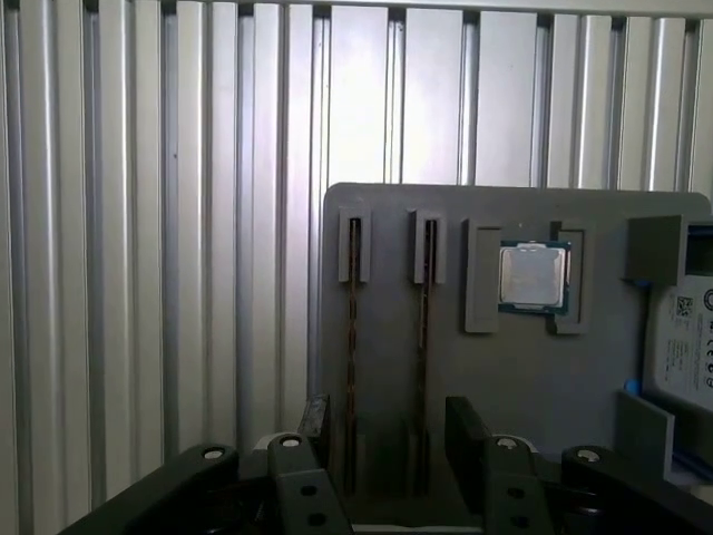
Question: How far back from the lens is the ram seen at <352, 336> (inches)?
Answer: 9.0 in

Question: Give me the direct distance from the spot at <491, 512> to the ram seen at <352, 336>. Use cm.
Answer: 15.1 cm

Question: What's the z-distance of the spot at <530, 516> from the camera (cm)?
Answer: 7.8 cm

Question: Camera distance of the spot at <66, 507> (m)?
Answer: 0.240 m

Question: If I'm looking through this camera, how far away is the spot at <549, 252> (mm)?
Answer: 219 mm

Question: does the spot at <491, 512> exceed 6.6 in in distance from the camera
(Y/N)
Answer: N

